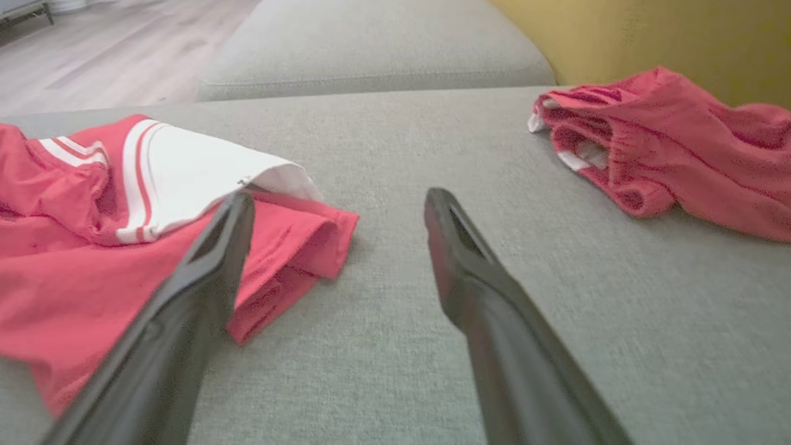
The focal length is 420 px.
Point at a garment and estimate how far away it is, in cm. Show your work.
Position in the image: (41, 229)
Edge pixels: (2, 355), (141, 115)
Size in the image = sqrt((141 - 2)^2 + (355 - 115)^2) = 277 px
Physical size: about 15.8 cm
Depth = focal length * physical size / size in the image = 420 * 15.8 / 277 = 24.0 cm
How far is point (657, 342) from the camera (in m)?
0.186
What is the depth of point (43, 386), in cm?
18.4
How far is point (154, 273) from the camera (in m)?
0.201
